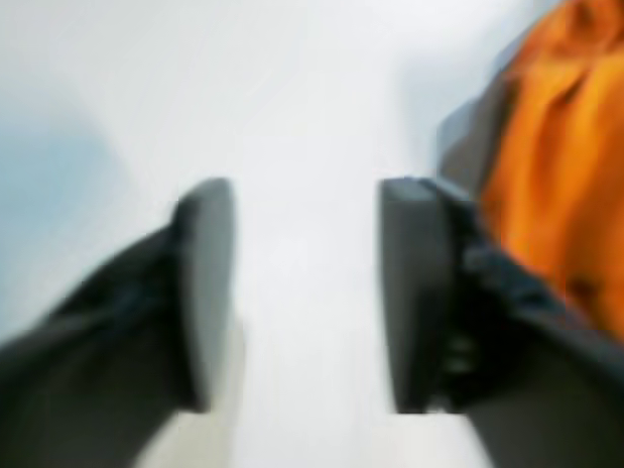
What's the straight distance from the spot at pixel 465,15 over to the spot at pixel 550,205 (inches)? 3.3 in.
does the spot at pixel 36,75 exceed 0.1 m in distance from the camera Yes.
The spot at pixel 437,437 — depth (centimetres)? 18.3 cm.
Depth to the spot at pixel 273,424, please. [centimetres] 17.1 cm.
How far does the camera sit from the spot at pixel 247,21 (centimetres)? 19.8 cm.
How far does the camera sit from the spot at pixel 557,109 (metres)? 0.204 m.
